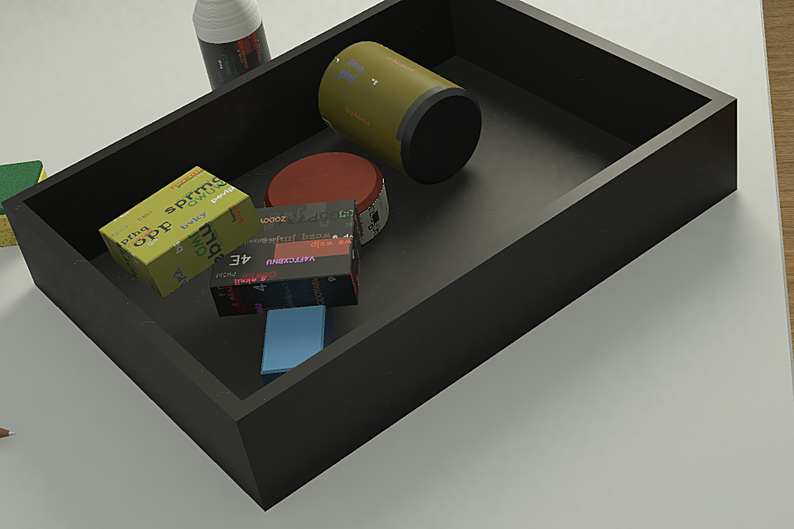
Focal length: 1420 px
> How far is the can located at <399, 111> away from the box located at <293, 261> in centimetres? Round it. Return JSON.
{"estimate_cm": 15}
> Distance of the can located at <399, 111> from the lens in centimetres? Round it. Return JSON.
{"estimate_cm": 99}
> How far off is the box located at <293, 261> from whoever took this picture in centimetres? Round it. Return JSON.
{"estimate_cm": 91}
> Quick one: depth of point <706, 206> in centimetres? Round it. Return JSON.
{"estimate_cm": 97}
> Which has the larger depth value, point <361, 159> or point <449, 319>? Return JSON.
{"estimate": "point <361, 159>"}
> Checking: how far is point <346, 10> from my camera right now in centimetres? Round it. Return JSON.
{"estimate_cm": 126}
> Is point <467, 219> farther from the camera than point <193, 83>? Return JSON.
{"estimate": false}
